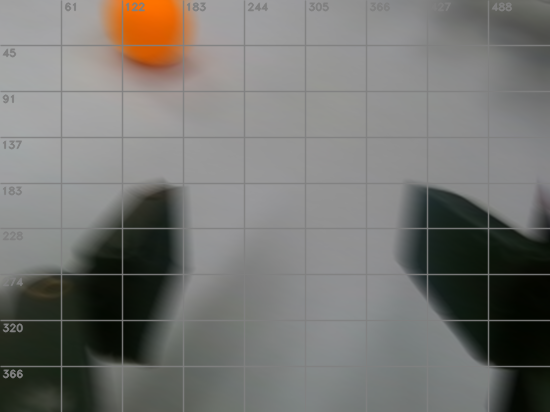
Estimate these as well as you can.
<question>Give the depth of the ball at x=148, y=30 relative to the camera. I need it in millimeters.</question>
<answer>184 mm</answer>
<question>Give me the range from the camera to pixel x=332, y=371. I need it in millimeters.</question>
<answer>137 mm</answer>
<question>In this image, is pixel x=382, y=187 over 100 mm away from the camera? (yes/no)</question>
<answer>yes</answer>
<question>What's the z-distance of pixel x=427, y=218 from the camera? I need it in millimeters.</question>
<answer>99 mm</answer>
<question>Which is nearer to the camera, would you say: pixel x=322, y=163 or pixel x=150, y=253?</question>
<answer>pixel x=150, y=253</answer>
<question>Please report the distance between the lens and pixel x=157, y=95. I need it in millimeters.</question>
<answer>197 mm</answer>
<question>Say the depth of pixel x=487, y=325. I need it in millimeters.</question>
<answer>77 mm</answer>
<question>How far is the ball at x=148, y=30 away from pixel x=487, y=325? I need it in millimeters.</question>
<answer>189 mm</answer>
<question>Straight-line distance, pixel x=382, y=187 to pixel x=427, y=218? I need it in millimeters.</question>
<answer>97 mm</answer>
